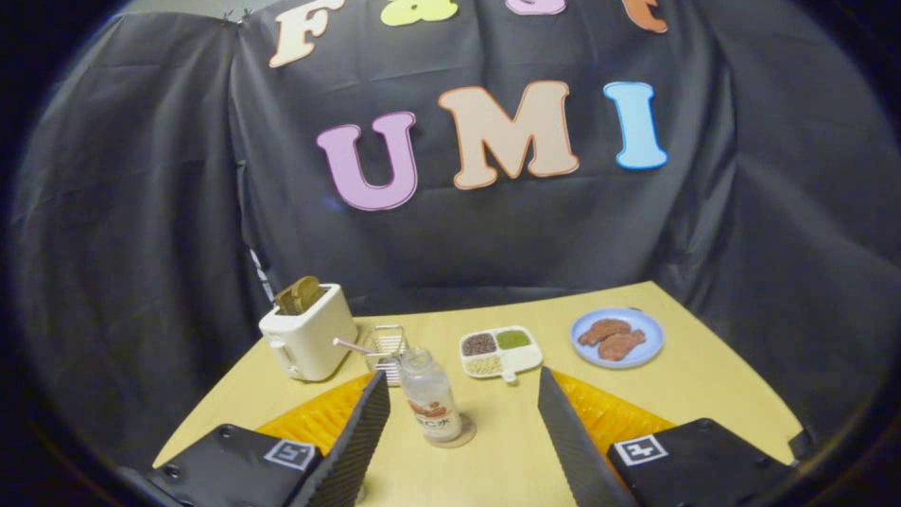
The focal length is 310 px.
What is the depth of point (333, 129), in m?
0.799
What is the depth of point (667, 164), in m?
0.745
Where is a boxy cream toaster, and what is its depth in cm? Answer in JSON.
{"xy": [307, 330], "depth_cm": 53.0}
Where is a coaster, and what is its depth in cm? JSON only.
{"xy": [462, 438], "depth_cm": 39.8}
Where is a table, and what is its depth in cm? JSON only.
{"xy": [708, 394], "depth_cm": 36.8}
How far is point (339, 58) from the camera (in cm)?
70.8
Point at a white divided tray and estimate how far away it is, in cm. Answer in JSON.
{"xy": [500, 351], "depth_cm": 60.8}
